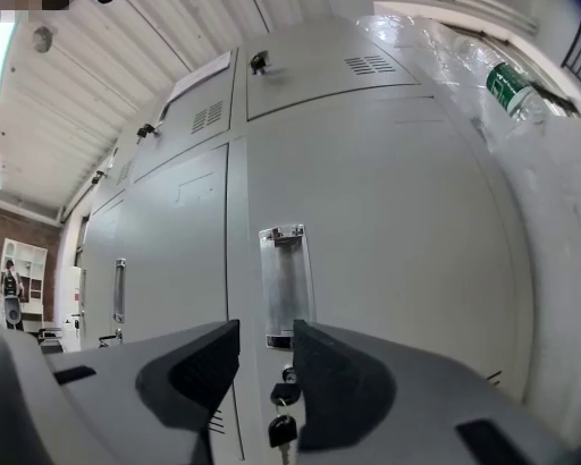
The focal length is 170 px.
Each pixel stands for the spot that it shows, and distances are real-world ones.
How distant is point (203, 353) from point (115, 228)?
0.389 meters

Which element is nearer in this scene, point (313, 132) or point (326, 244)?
point (326, 244)

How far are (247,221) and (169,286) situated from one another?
0.435 ft

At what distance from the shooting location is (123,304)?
18.9 cm

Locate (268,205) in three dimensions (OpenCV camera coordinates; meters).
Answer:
(-0.022, -0.027, 0.172)

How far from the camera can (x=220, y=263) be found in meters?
0.169

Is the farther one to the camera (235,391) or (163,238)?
(163,238)

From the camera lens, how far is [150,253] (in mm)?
201

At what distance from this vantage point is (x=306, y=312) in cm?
13.6

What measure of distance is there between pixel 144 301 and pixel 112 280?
12.9 centimetres

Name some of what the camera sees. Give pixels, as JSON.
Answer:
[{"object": "key", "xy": [280, 428]}]

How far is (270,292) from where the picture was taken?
14.9cm

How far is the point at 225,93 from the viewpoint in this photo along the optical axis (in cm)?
26.4

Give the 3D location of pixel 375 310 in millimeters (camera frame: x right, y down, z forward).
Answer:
(68, 61, 125)

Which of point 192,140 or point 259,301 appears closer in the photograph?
point 259,301

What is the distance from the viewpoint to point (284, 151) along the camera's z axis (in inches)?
7.34

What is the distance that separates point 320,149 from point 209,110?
0.802ft

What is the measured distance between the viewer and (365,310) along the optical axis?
0.415 feet
